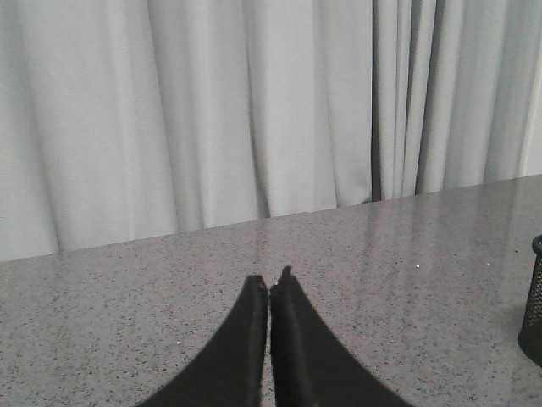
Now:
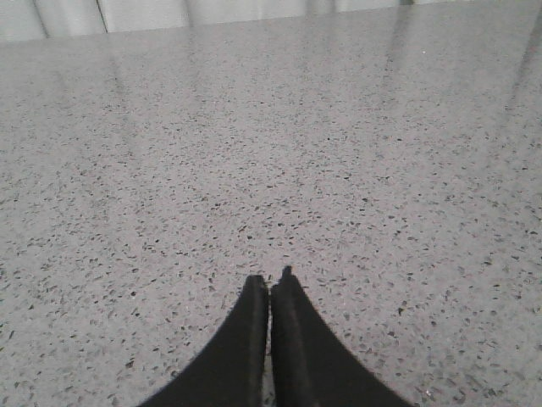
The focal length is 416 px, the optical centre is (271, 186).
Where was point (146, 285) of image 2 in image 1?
out of view
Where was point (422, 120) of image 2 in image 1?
hidden
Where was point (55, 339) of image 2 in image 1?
out of view
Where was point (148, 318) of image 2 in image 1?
out of view
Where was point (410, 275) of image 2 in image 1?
out of view
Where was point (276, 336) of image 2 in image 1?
on the gripper
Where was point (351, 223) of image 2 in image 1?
out of view
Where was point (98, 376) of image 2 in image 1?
out of view
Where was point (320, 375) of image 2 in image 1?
on the gripper
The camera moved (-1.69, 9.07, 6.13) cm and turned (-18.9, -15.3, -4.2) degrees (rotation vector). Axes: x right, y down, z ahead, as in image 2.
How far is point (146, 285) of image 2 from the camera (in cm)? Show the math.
Same point in image 1: out of view, so can't triangulate
Estimated depth: about 18.3 cm
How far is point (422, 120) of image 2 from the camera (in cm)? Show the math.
Same point in image 1: hidden, so can't triangulate
Estimated depth: about 29.8 cm
